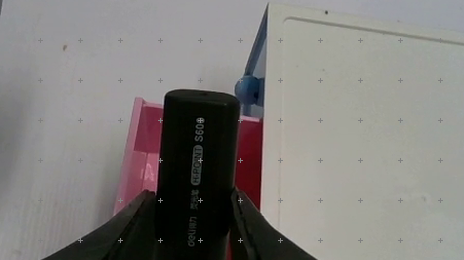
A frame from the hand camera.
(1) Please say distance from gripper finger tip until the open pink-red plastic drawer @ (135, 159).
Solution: 8.4 centimetres.
